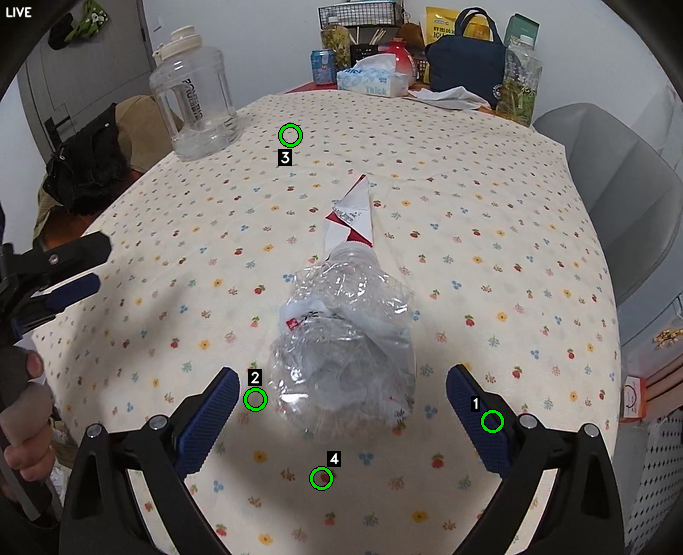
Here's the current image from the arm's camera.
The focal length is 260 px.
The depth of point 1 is 0.067m.
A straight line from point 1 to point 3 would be 0.390m long.
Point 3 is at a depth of 0.324m.
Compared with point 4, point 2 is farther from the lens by 0.025m.
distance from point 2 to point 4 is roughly 0.057m
